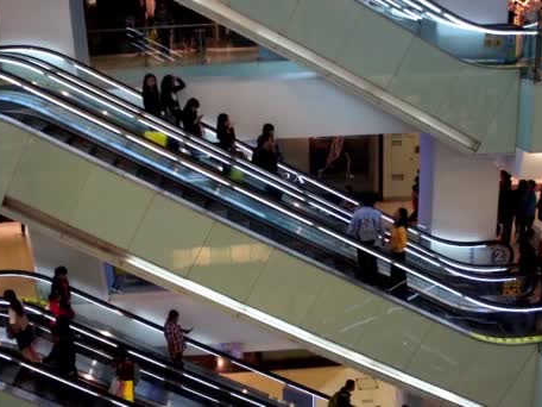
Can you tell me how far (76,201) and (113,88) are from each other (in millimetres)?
3311

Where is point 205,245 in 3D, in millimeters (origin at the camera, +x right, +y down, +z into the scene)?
(-811, 519, 8436)

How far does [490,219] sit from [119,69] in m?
7.10

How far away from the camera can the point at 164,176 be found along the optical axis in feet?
28.9

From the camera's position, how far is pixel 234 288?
8.79m

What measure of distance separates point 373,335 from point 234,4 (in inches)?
190

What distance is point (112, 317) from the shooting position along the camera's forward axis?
1112cm

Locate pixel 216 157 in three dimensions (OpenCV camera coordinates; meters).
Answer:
(-0.75, -0.64, 9.55)

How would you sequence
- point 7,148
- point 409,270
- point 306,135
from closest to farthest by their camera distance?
point 7,148
point 409,270
point 306,135

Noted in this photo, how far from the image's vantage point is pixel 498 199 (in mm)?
12774

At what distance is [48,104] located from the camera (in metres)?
8.45

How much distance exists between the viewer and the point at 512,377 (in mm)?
9475

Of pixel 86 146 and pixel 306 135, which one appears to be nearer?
pixel 86 146

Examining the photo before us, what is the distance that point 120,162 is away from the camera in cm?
860

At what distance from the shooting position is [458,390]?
9540mm

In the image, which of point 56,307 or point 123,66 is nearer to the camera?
point 56,307

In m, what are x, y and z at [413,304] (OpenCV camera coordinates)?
(1.92, 1.36, 9.19)

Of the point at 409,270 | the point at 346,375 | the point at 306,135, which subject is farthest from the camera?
the point at 346,375

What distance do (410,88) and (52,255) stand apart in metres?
6.43

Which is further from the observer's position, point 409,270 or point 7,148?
point 409,270

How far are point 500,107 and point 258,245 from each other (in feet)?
13.2

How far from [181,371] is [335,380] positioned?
19.0 ft

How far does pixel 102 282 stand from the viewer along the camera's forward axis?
11.5 m
